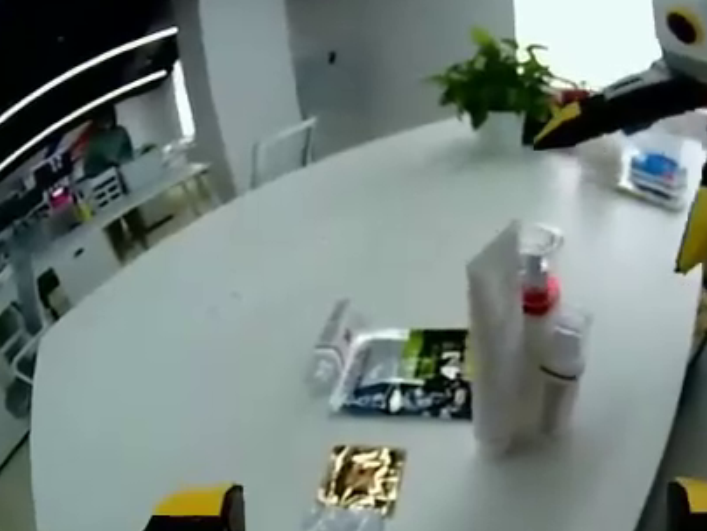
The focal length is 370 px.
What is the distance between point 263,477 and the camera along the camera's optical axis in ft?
0.936

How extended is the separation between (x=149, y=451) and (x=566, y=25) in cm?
261.0

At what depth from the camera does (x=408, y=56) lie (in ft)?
8.074

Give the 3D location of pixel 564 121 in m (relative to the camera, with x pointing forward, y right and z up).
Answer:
(0.217, 0.139, 0.108)

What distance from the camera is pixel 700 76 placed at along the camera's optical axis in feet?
0.425

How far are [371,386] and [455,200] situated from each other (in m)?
0.475

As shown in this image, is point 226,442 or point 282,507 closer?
point 282,507

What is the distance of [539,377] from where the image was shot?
21.8 cm

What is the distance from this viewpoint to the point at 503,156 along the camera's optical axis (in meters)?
0.943

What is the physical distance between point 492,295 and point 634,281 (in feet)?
1.193

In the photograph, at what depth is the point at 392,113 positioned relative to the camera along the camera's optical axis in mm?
2797

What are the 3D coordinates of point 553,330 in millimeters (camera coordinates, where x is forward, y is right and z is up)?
(200, 121, -37)

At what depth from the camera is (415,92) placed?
2582mm

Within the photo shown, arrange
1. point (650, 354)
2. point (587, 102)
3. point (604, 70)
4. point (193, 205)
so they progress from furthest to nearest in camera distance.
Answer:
point (193, 205) → point (604, 70) → point (650, 354) → point (587, 102)

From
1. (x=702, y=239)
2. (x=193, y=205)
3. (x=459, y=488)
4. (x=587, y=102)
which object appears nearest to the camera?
(x=702, y=239)

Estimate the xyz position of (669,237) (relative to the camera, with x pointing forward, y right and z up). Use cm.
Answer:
(45.2, 51.2, 7.2)

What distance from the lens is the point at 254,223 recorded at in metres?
0.853

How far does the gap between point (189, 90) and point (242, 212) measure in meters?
2.127

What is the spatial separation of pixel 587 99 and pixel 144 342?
651 mm

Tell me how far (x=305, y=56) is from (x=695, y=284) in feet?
10.979

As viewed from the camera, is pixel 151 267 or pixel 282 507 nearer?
pixel 282 507

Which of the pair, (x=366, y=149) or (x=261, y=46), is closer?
(x=366, y=149)

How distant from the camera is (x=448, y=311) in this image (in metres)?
0.417
